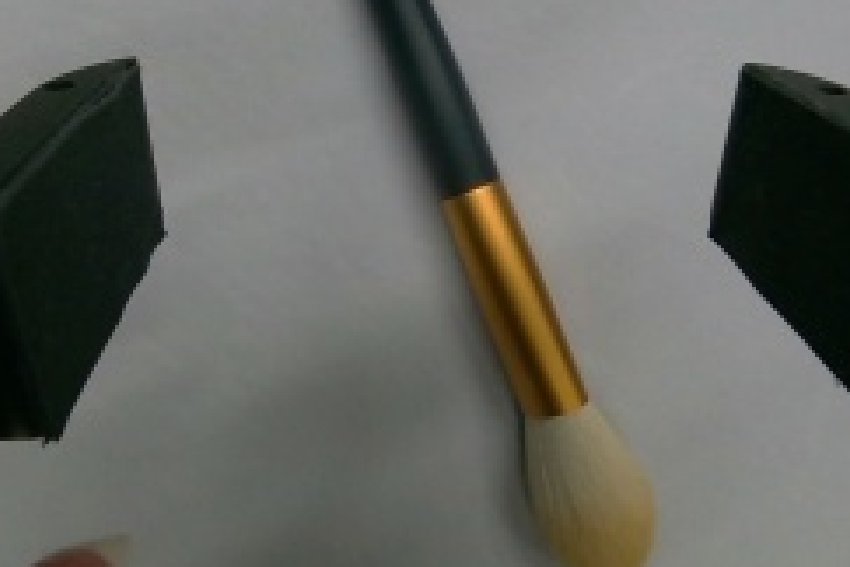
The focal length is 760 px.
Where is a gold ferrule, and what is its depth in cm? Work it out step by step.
Location: (494, 253)
Opposite edges: (470, 190), (559, 415)
Size in pixels = sqrt((559 - 470)**2 + (415 - 190)**2) = 242 px
Actual size ~ 4.7 cm
Distance = focal length * actual size / size in pixels = 760 * 4.7 / 242 = 14.8 cm
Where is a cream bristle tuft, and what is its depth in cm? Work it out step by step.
Location: (589, 481)
Opposite edges: (532, 509), (648, 483)
Size in pixels = sqrt((648 - 532)**2 + (509 - 483)**2) = 119 px
Actual size ~ 2.4 cm
Distance = focal length * actual size / size in pixels = 760 * 2.4 / 119 = 15.3 cm
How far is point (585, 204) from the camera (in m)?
0.162
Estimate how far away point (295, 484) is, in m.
0.147
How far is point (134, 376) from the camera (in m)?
0.143
